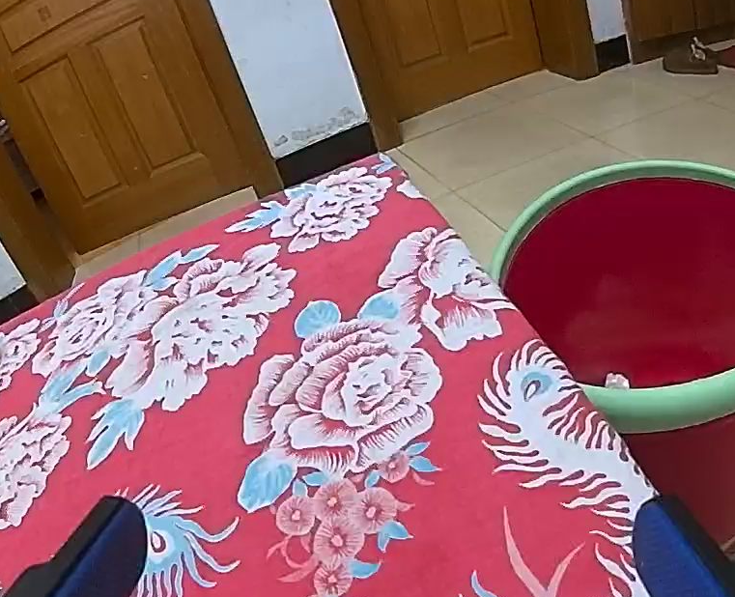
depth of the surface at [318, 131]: 197 centimetres
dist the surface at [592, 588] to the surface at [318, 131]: 192 centimetres
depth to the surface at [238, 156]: 209 centimetres
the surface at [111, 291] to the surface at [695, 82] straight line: 215 centimetres
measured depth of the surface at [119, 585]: 10 centimetres
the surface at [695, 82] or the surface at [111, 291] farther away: the surface at [695, 82]
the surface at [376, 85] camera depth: 195 centimetres
